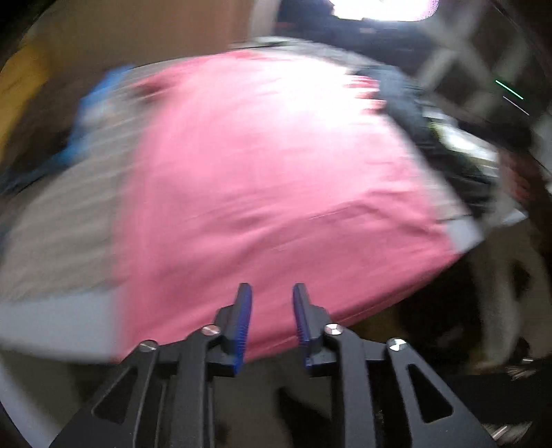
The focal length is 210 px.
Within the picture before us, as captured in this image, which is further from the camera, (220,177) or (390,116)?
(390,116)

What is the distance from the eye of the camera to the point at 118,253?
18.8 centimetres

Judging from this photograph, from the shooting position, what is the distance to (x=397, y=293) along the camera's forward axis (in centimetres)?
23.0

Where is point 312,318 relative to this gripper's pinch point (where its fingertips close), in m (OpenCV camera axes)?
(0.016, 0.001, -0.048)

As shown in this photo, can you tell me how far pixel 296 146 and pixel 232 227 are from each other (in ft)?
0.522

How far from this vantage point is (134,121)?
0.853 ft

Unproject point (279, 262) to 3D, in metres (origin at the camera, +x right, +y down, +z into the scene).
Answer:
(0.005, 0.031, 0.214)

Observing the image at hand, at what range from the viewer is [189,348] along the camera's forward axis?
6.2 centimetres

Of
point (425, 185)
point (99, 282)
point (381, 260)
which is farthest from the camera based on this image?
point (425, 185)

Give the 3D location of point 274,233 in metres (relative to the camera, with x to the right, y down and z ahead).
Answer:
(0.000, 0.002, 0.225)

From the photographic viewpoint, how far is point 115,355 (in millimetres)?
146

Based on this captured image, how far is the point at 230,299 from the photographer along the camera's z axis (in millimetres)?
189

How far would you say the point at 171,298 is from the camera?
0.183 meters

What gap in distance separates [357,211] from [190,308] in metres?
0.228

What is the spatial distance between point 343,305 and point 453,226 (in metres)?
0.319

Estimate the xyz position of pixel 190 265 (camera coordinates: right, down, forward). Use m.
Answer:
(-0.082, 0.033, 0.195)

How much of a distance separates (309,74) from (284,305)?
1.672ft

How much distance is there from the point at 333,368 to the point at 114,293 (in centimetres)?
21.9

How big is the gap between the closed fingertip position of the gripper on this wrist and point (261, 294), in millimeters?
72

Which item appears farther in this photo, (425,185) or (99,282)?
(425,185)

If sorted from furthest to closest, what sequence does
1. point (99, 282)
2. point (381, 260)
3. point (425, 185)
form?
1. point (425, 185)
2. point (381, 260)
3. point (99, 282)

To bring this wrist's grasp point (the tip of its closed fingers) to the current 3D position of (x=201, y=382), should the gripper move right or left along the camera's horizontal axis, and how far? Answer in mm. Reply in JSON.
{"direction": "left", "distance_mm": 21}

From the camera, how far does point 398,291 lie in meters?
0.230

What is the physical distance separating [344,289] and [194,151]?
25.2 cm

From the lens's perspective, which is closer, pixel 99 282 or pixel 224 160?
pixel 99 282

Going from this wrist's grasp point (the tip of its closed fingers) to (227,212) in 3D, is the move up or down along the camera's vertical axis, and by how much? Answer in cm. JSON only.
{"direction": "up", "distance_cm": 5.7}

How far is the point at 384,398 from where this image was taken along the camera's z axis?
1.93 inches
